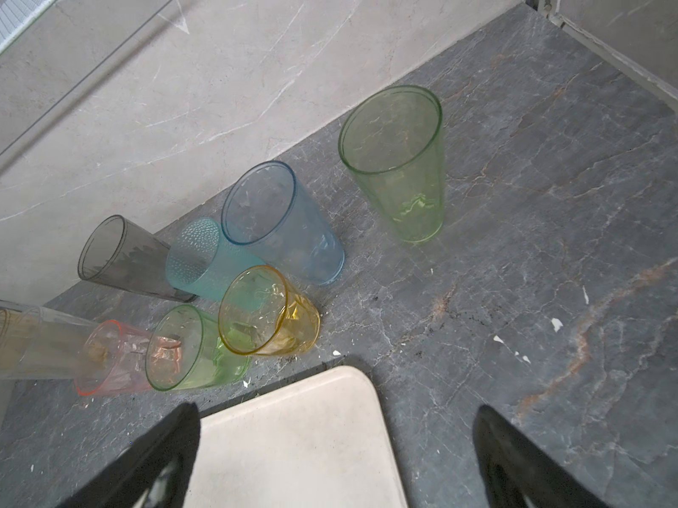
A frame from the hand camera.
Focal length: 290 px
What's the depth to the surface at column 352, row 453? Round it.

approximately 27 cm

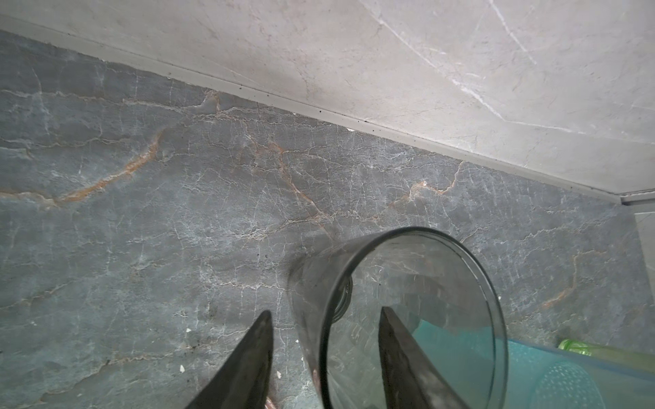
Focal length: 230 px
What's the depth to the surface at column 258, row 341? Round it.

approximately 8 cm

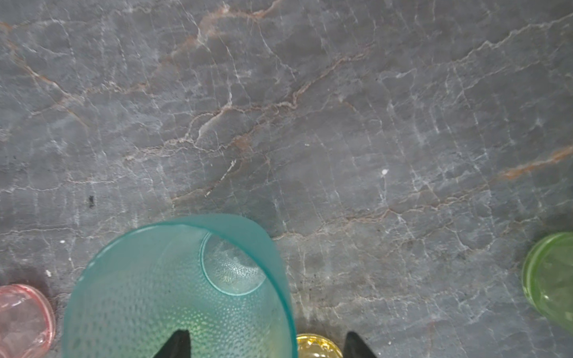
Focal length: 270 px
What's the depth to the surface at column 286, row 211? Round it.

approximately 20 cm

